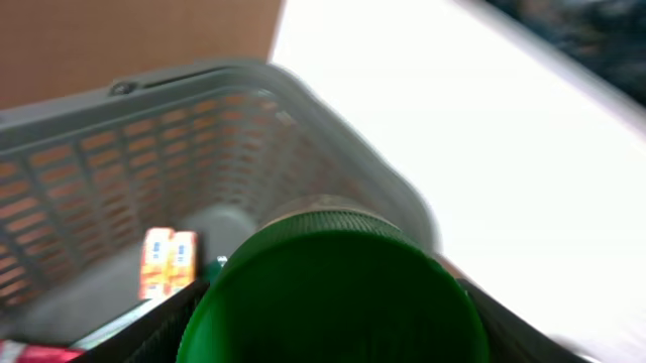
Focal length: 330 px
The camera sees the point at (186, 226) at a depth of 48.4 cm.
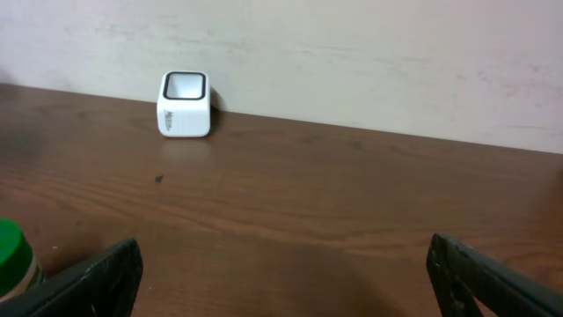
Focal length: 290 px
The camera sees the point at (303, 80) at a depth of 55.4 cm.
